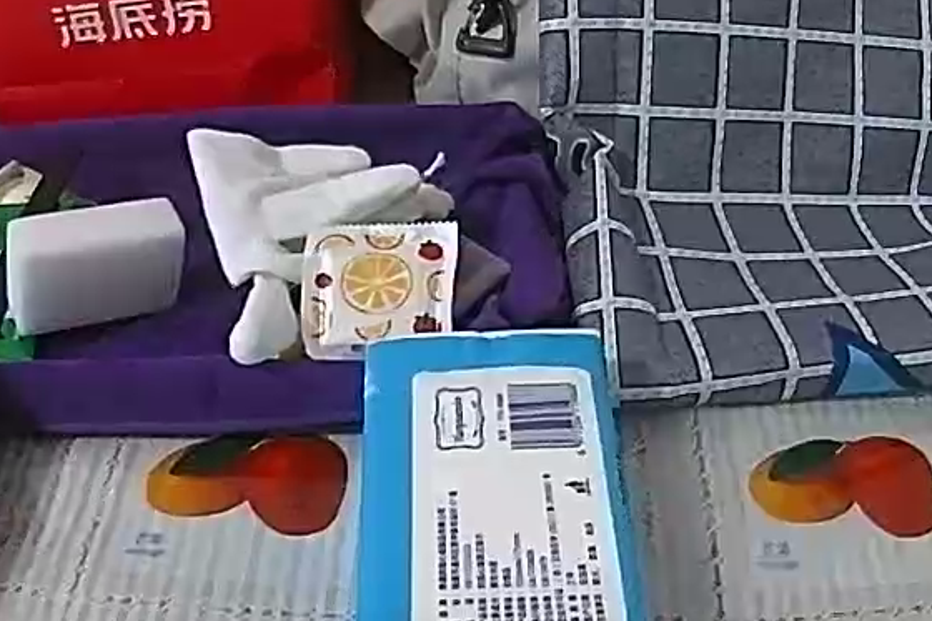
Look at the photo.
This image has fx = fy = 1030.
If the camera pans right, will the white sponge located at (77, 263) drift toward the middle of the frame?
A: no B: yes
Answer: A
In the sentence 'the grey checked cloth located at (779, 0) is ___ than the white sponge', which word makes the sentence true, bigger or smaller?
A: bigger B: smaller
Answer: A
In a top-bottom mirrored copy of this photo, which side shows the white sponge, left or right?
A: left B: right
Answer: A
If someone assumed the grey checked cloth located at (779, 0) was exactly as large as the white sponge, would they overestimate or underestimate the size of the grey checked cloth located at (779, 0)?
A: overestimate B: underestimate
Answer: B
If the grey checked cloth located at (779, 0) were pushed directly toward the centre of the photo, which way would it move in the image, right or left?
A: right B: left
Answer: B
